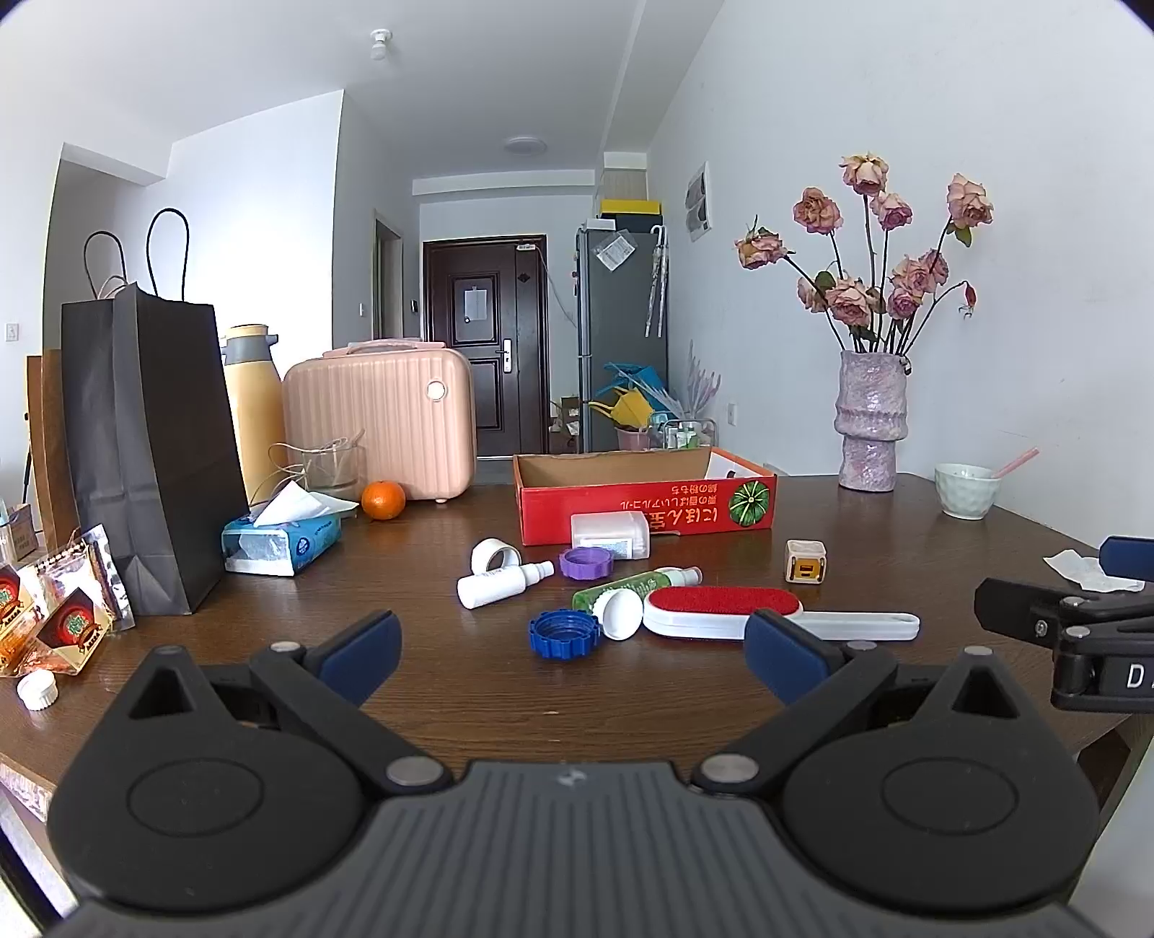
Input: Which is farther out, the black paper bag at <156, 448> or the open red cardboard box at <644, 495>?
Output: The open red cardboard box
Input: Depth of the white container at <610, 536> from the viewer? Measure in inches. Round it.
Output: 22 inches
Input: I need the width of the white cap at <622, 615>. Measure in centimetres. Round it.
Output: 4 centimetres
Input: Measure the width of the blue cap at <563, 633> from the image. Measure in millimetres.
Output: 53 millimetres
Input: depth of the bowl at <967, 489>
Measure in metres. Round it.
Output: 0.64 metres
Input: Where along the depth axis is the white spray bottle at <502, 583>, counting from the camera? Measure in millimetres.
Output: 481 millimetres
